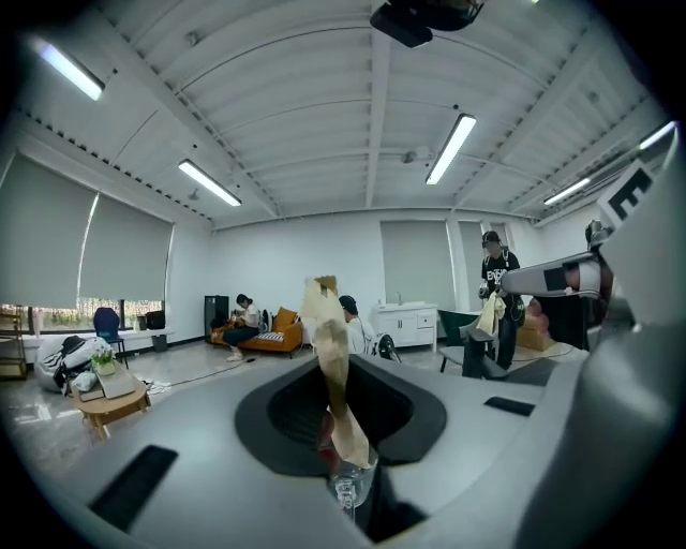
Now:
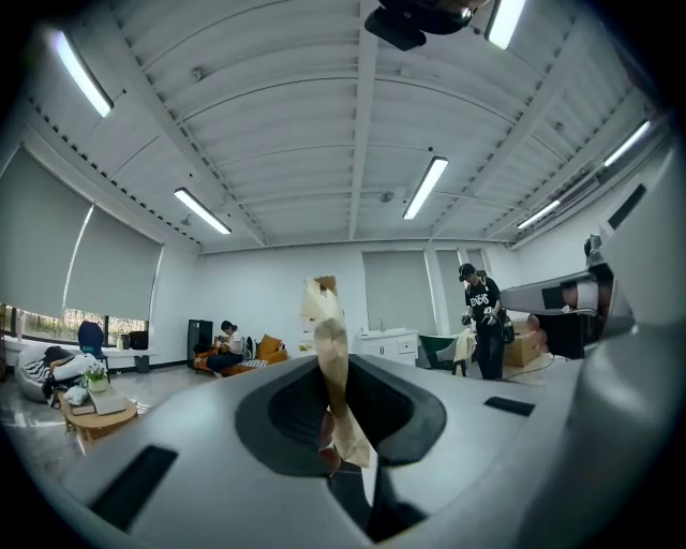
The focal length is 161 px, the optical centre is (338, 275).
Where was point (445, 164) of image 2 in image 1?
[473, 123]
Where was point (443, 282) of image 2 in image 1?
[464, 256]
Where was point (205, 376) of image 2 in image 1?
[222, 351]
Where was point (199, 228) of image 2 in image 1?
[209, 203]
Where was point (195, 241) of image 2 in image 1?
[206, 217]
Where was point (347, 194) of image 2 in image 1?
[364, 156]
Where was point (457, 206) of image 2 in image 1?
[482, 173]
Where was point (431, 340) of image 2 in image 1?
[450, 315]
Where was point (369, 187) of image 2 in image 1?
[388, 147]
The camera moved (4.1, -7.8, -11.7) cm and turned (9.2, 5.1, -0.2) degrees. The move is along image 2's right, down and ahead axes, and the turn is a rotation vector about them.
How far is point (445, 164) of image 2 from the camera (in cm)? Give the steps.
In image 1: (473, 123)
Lens distortion: too large to triangulate
Depth ≈ 131.4 cm
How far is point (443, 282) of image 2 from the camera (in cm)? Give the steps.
In image 1: (464, 256)
Lens distortion: too large to triangulate
Depth ≈ 327.3 cm
